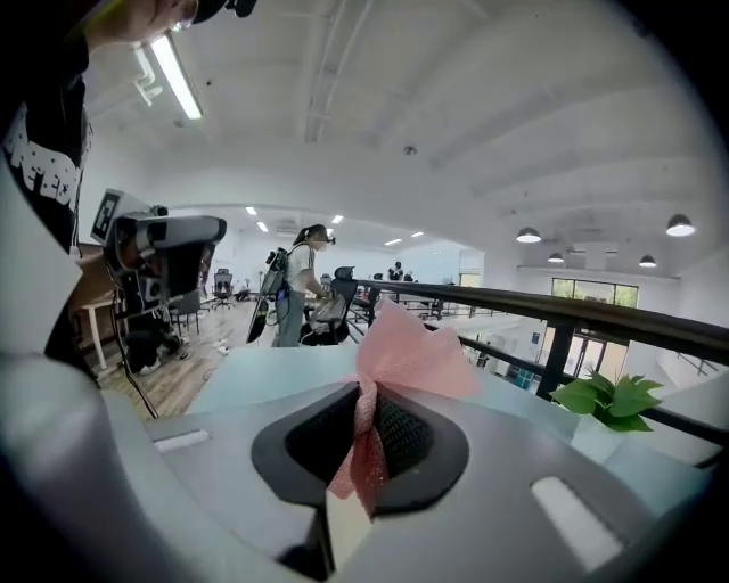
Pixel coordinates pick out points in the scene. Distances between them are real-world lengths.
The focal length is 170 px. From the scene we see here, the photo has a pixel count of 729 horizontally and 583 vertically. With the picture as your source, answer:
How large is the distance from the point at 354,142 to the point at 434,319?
4445 millimetres

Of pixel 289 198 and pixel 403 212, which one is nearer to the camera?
pixel 289 198

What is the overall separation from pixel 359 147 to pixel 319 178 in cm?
102.2

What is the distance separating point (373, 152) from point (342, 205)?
51.12 inches

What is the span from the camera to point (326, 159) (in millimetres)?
2648

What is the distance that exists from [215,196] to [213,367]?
2.831 m

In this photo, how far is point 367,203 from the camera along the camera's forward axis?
3.184 m

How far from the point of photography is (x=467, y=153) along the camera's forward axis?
8.293 ft

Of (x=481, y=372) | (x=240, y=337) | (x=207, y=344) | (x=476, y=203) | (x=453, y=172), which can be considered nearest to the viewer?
(x=481, y=372)

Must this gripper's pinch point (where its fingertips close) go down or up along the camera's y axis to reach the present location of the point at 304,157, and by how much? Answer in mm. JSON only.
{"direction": "up", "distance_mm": 2533}

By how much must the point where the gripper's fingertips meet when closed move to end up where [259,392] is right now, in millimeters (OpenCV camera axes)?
(-233, 171, 224)

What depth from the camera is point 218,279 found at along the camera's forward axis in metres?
3.795

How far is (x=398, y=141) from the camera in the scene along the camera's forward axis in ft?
8.456

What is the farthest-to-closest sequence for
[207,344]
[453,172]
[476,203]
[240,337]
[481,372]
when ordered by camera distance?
[476,203] > [453,172] > [240,337] > [207,344] > [481,372]

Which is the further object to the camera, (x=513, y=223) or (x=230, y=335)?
(x=513, y=223)

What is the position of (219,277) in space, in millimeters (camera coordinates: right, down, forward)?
(-3848, -484, 3796)

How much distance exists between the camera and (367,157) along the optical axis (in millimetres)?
2845

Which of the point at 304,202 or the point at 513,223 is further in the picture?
the point at 513,223

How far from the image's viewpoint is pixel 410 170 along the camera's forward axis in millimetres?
3197

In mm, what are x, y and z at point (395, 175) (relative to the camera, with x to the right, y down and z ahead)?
(681, -2513, 3159)

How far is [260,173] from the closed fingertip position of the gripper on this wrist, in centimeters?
365.3

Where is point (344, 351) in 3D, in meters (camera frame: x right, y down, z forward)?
(-0.070, 0.210, 0.623)

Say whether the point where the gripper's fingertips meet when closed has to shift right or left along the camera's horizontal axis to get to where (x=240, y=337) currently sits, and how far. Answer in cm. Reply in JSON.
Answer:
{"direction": "left", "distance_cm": 204.6}

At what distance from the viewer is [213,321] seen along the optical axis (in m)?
2.979

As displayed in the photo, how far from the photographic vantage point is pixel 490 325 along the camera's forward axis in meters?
4.643

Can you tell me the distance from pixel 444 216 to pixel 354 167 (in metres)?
2.507

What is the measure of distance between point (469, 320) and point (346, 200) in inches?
180.85
